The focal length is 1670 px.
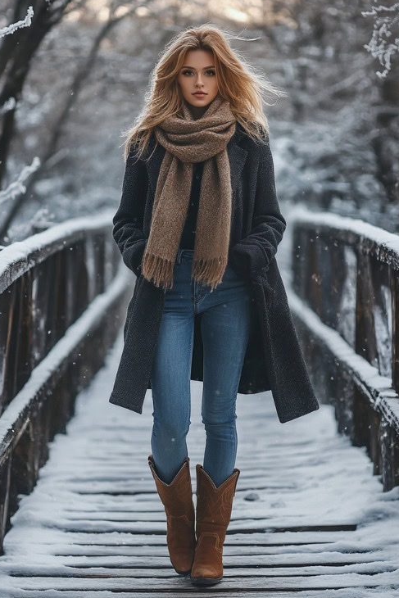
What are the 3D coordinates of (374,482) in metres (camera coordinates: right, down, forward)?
(0.79, 0.84, 7.61)

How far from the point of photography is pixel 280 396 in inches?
225

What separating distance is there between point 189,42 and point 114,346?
10249mm

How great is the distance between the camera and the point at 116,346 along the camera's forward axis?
1563 centimetres

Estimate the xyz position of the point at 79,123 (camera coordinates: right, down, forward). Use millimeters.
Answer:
(-2299, -3355, 31941)

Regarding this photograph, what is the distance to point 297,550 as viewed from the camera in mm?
6387

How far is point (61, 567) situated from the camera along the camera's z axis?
601 centimetres

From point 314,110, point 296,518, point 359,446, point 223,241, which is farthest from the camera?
point 314,110

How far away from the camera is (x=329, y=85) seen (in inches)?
1086

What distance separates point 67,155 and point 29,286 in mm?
23796

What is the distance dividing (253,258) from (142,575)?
4.27 feet

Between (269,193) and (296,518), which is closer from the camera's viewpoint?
(269,193)

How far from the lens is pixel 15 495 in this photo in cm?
725

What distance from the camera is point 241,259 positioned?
546cm

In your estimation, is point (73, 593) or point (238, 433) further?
point (238, 433)

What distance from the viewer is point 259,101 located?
5.72 metres

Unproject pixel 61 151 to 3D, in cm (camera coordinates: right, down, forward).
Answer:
(-209, -222, 2526)

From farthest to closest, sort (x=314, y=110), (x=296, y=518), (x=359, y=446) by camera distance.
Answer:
(x=314, y=110) → (x=359, y=446) → (x=296, y=518)

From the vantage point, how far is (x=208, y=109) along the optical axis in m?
5.54

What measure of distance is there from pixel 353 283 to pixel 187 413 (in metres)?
4.73

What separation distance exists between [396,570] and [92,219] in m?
9.09

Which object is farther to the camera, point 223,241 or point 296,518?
point 296,518

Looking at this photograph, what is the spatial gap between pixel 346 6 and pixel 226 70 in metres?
15.9
